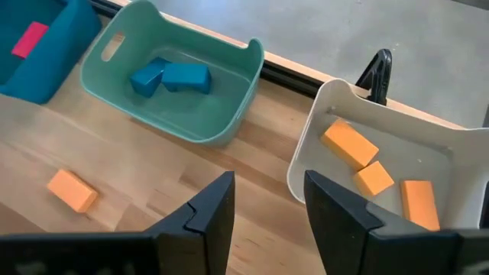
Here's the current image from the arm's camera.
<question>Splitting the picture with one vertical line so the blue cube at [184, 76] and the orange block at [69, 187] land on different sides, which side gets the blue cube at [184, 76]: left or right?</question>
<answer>right</answer>
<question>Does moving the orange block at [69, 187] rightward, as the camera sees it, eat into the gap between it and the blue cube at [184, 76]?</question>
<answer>yes</answer>
